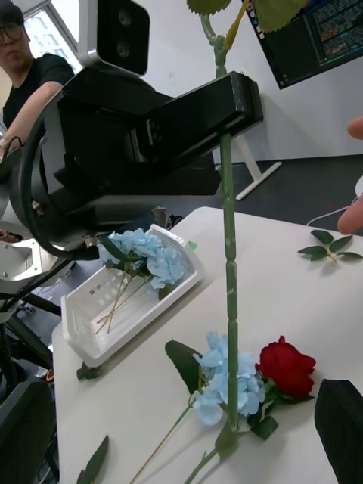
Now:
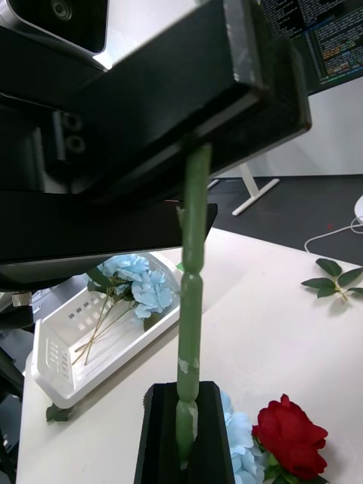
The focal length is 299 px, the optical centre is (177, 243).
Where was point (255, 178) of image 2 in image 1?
[257, 162]
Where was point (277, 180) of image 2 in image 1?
[280, 163]
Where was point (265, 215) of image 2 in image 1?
[268, 198]
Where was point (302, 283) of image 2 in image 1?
[298, 252]
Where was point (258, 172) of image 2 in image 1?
[260, 155]
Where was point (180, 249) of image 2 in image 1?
[188, 230]
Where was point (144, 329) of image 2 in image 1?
[159, 298]
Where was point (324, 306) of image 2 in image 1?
[317, 269]
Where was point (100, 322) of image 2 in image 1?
[119, 296]
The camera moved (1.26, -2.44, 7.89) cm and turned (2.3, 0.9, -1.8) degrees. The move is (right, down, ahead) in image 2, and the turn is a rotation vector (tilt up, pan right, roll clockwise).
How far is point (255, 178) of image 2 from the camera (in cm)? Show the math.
Match in image 1: (257, 162)
Lens distortion: small
Without the rotation = (257, 162) rotated by (-2.3, -0.9, 1.8) degrees = (254, 177)
Disparity in x = 254 - 255 = -1 px, too small to triangulate
Depth by eye ≈ 316.2 cm
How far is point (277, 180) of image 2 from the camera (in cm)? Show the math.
Match in image 1: (280, 163)
Lens distortion: small
Without the rotation = (280, 163) rotated by (-2.3, -0.9, 1.8) degrees = (276, 179)
Disparity in x = 276 - 277 = -1 px, too small to triangulate
Depth by eye ≈ 280.7 cm
